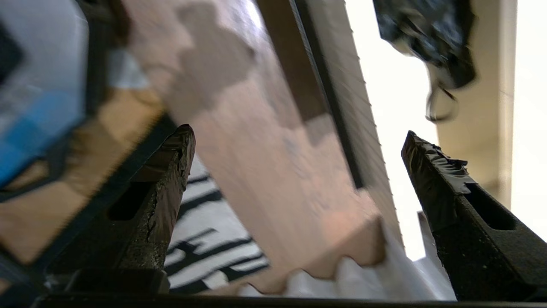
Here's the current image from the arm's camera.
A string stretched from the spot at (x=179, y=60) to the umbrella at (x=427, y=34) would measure 502 millimeters.
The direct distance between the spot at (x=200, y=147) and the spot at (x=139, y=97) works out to 181 millimeters.
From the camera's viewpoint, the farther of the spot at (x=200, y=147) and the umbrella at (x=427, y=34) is the spot at (x=200, y=147).
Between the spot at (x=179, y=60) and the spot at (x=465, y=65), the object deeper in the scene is the spot at (x=179, y=60).
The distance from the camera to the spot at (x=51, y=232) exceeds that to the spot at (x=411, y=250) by 480 millimeters.
